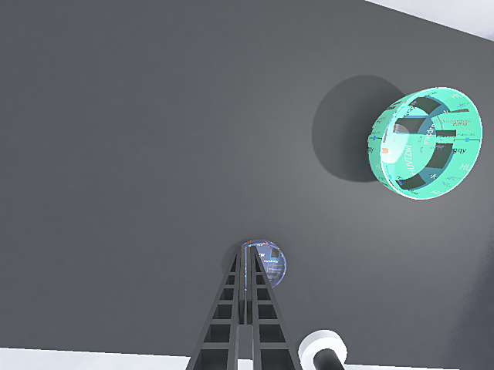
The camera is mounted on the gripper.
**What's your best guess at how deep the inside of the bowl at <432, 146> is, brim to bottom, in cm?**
7.2 cm

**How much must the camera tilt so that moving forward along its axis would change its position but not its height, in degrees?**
76 deg

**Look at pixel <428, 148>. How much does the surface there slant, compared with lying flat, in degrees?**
44 deg

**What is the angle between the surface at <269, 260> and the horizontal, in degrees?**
0 deg

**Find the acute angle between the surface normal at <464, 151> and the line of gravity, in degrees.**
83 deg

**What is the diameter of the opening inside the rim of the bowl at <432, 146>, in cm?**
14.4 cm

